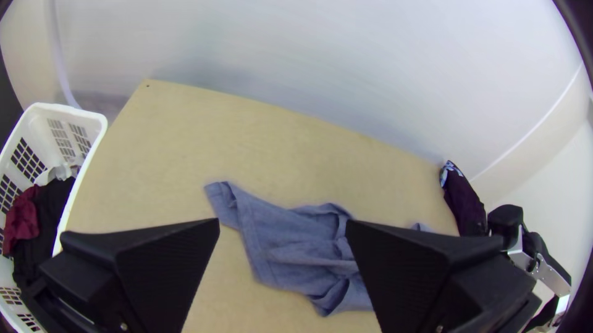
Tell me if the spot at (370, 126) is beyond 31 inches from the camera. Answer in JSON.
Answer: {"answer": false}
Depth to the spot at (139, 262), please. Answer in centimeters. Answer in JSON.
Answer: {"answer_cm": 4.7}
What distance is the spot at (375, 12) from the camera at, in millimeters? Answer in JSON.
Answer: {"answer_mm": 332}
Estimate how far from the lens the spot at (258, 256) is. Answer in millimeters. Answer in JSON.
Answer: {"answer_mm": 303}
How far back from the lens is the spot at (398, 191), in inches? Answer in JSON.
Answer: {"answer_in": 19.2}
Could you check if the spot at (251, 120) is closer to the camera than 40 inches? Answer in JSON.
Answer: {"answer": true}
